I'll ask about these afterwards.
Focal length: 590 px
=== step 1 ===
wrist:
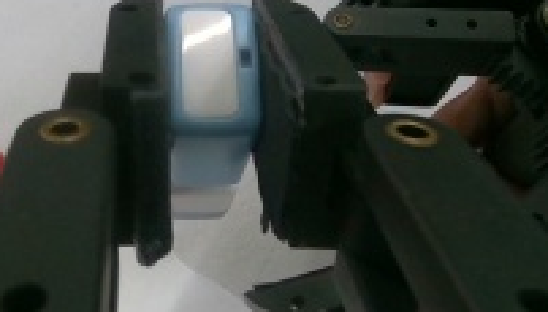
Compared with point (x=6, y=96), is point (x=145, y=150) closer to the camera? yes
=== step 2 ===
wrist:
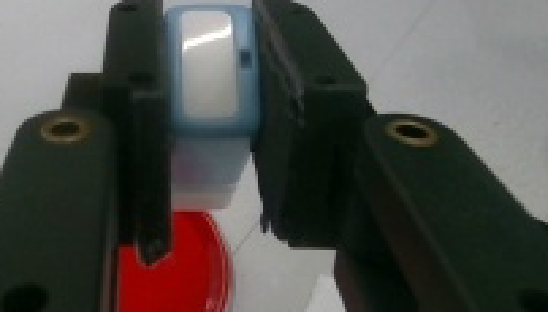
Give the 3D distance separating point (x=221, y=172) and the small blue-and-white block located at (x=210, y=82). The direct distance between point (x=221, y=172) and the small blue-and-white block located at (x=210, y=82) works out to 2.0 centimetres.
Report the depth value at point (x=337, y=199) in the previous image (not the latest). Point (x=337, y=199) in the previous image (not the latest) is at a depth of 9.3 centimetres.
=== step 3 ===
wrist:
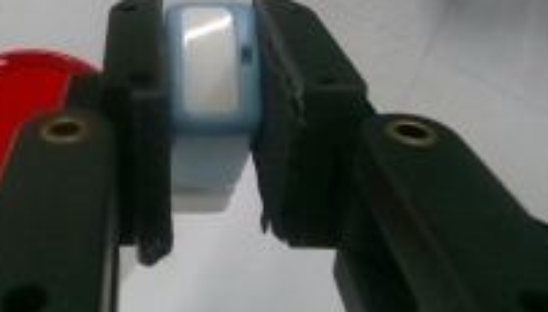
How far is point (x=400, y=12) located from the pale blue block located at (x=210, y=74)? Between point (x=400, y=12) and the pale blue block located at (x=210, y=74), the distance is 22.7 centimetres.
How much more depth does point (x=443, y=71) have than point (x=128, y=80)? How much farther point (x=443, y=71) is than point (x=128, y=80) from the camera: 20.9 centimetres.
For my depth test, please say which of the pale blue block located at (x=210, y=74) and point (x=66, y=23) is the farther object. Comparing how far the pale blue block located at (x=210, y=74) and point (x=66, y=23) are from the camera, the farther is point (x=66, y=23).
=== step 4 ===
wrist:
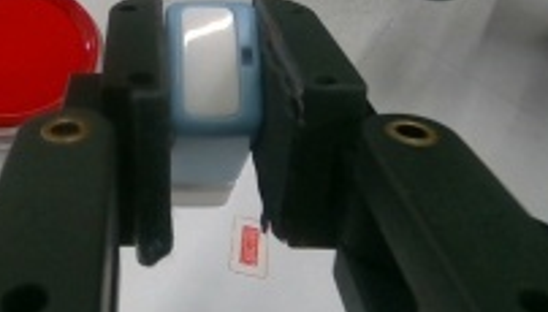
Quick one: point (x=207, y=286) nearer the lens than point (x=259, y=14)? no
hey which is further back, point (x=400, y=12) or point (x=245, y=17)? Looking at point (x=400, y=12) and point (x=245, y=17), the one further back is point (x=400, y=12).
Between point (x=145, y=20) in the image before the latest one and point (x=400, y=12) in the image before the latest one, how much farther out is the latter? Depth-wise, point (x=400, y=12) in the image before the latest one exceeds point (x=145, y=20) in the image before the latest one by 20.7 centimetres.
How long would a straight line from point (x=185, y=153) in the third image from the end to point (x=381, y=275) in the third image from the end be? Taking depth into account, point (x=185, y=153) in the third image from the end and point (x=381, y=275) in the third image from the end are 4.0 centimetres apart.
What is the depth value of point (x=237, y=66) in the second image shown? The picture puts point (x=237, y=66) in the second image shown at a depth of 10.4 centimetres.
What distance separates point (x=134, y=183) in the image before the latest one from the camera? The distance from the camera to point (x=134, y=183) in the image before the latest one is 8.8 centimetres.
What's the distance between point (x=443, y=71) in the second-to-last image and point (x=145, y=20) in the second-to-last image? Going straight from point (x=443, y=71) in the second-to-last image to point (x=145, y=20) in the second-to-last image covers 21.9 centimetres.
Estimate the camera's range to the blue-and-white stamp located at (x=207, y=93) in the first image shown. In camera coordinates, the blue-and-white stamp located at (x=207, y=93) in the first image shown has a depth of 10.3 centimetres.
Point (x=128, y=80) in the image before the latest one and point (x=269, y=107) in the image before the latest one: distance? The distance from point (x=128, y=80) in the image before the latest one to point (x=269, y=107) in the image before the latest one is 2.5 centimetres.
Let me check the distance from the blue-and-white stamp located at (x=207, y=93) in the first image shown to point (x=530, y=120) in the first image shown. From the blue-and-white stamp located at (x=207, y=93) in the first image shown to point (x=530, y=120) in the first image shown it is 10.7 centimetres.
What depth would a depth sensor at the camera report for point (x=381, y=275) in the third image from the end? From the lens, point (x=381, y=275) in the third image from the end is about 8.5 centimetres away.
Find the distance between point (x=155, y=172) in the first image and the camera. The camera is separated from point (x=155, y=172) in the first image by 8.9 centimetres.
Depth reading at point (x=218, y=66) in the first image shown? The distance from the camera to point (x=218, y=66) in the first image shown comes out to 10.6 centimetres.
